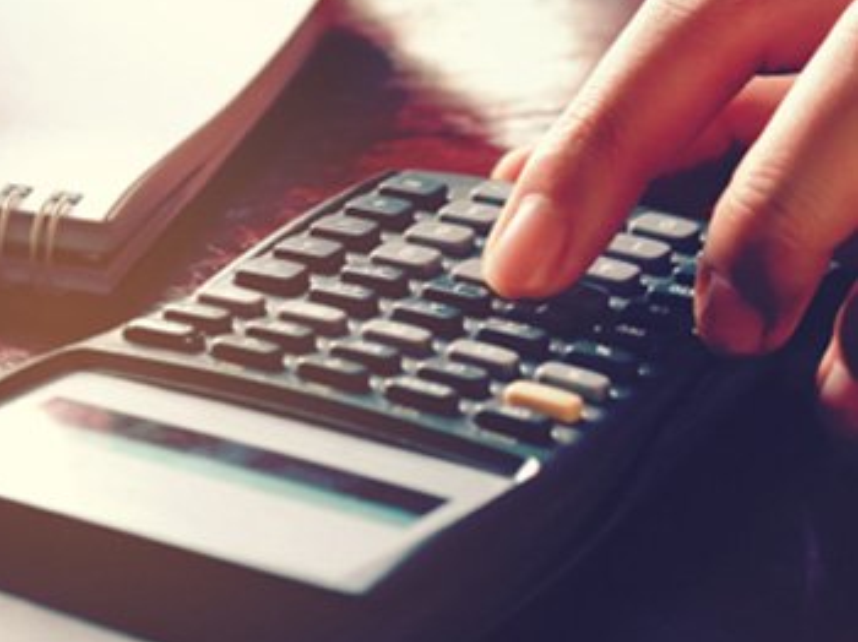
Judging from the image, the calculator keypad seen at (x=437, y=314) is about 8.2 cm long.
